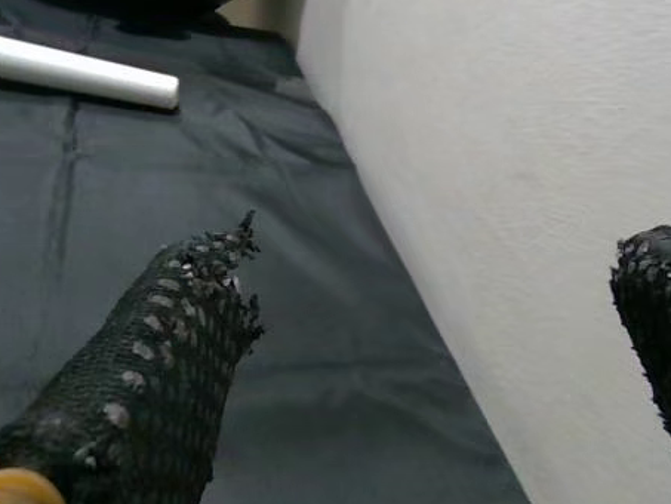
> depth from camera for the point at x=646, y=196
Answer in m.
roughly 0.251 m
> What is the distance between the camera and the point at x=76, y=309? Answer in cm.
roughly 30.7 cm
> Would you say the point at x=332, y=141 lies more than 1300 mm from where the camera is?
no
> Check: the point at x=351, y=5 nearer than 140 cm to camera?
yes
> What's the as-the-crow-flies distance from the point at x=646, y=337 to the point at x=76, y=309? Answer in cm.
roughly 27.9 cm
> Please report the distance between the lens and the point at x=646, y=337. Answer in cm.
roughly 8.8 cm
